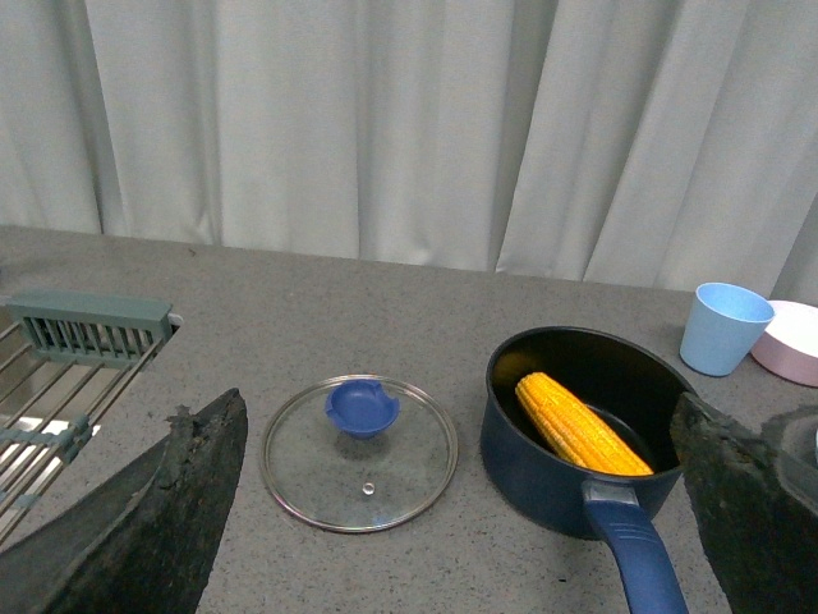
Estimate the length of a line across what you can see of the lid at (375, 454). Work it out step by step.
Physical size ≈ 16.8 cm
Edge pixels: (260, 454), (458, 454)
Apparent size = 458 − 260 = 198 px
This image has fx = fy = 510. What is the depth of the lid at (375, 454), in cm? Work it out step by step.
Depth = focal length × physical size / apparent size = 510 × 16.8 / 198 = 43.3 cm
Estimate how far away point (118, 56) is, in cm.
60.7
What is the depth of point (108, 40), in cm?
59.6
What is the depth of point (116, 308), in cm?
60.4
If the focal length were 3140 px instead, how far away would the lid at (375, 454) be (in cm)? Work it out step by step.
Depth = focal length × physical size / apparent size = 3140 × 16.8 / 198 = 266.4 cm
